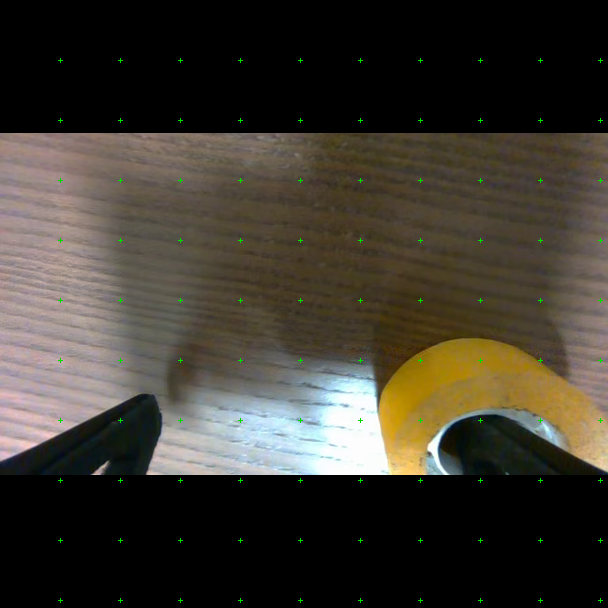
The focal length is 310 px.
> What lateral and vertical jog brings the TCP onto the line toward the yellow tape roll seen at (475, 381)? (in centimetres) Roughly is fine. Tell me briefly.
You'd go 4 centimeters to the right and 2 centimeters up.
